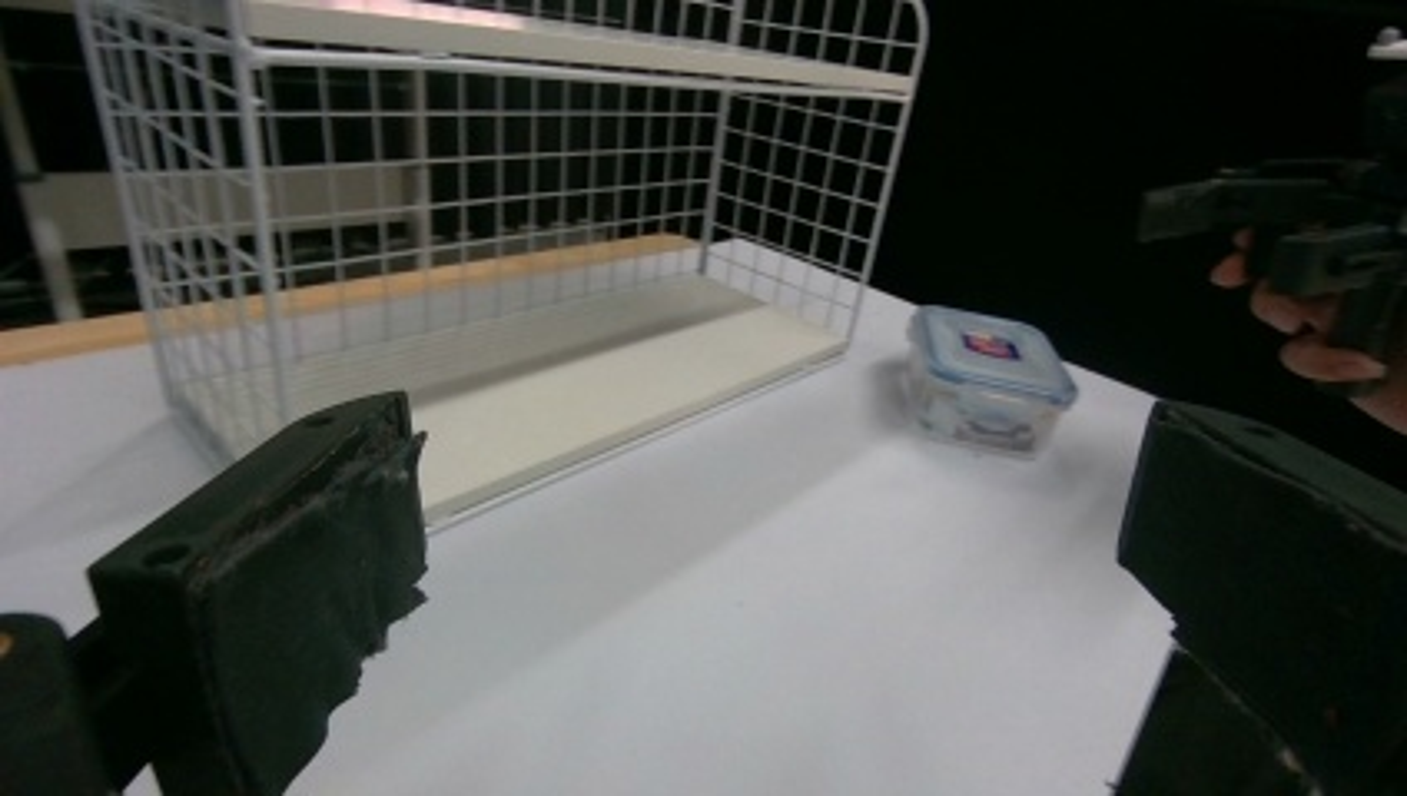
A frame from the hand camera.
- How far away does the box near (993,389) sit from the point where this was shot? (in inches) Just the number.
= 16.6
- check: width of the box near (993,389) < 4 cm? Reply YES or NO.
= NO
